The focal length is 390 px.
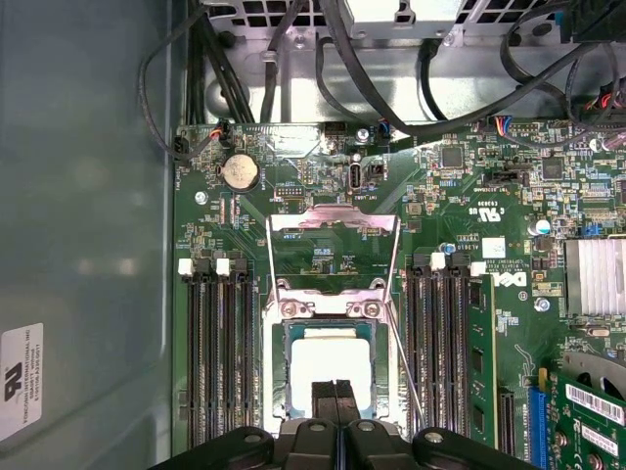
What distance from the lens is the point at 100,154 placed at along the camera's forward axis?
154mm

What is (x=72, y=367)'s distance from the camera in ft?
0.45

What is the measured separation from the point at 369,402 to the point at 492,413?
6.0 cm

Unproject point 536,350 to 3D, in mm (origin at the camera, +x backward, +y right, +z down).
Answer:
(-217, 127, 63)

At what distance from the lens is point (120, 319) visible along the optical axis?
0.556 feet

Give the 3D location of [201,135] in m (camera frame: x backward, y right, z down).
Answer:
(-0.228, -0.065, -0.061)

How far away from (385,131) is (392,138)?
0.062 feet

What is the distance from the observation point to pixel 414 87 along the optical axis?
0.24m

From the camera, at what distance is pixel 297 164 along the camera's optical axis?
22.7cm

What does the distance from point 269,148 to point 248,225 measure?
4.7cm

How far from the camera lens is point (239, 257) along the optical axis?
0.22m

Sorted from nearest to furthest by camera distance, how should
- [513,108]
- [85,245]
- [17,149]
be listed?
1. [17,149]
2. [85,245]
3. [513,108]

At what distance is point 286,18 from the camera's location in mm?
224

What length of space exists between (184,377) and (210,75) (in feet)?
0.61

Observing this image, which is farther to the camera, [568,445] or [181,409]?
[181,409]

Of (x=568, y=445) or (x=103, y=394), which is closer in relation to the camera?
(x=103, y=394)

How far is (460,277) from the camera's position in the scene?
0.21 meters

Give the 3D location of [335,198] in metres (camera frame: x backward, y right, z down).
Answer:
(-0.225, 0.014, -0.024)

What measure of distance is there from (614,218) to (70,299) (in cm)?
27.4

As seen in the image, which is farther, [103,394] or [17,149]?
[103,394]

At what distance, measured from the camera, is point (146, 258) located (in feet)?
0.64

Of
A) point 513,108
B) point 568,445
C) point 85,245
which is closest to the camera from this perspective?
point 85,245

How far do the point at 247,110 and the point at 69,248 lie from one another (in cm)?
14.2
